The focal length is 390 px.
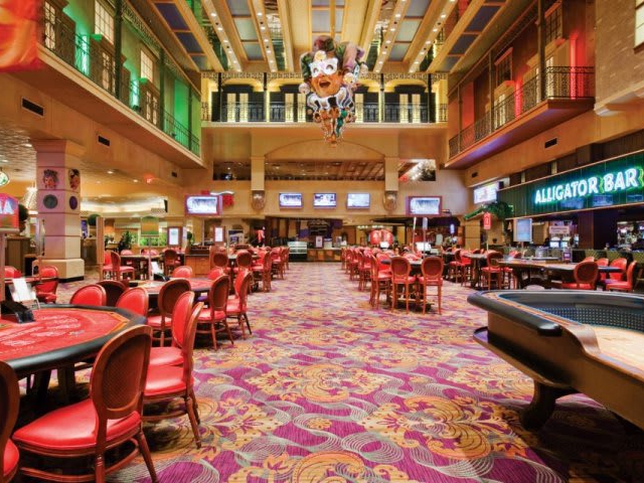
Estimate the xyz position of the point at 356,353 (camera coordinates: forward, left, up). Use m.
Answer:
(3.95, -0.35, -1.13)

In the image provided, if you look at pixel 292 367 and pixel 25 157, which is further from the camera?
pixel 25 157

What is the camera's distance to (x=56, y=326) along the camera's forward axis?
84.2 inches

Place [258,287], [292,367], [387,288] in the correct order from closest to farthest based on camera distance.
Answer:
[292,367] → [387,288] → [258,287]

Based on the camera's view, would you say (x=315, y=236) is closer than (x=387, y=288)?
No

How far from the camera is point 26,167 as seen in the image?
1304 cm

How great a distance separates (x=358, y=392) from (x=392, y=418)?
18.0 inches

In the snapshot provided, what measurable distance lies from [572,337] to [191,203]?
16048 millimetres

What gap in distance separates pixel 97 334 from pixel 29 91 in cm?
857

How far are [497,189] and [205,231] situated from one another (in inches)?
534

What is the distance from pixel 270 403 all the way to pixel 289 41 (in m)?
14.2

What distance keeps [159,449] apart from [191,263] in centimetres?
919

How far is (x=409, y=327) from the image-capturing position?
5166 millimetres

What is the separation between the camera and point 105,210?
23547mm

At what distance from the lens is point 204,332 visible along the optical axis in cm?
430

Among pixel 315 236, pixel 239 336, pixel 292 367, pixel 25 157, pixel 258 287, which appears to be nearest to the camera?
pixel 292 367

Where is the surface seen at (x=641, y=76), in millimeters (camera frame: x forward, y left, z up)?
(7120, -5875, 3026)

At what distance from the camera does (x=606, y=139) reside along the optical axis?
928 centimetres

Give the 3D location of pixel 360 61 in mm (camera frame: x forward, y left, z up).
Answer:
(10250, -1016, 4703)

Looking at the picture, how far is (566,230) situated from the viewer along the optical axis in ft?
37.6

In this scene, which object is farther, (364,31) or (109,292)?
(364,31)

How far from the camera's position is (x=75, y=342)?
5.85 ft

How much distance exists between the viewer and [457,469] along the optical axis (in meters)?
1.95
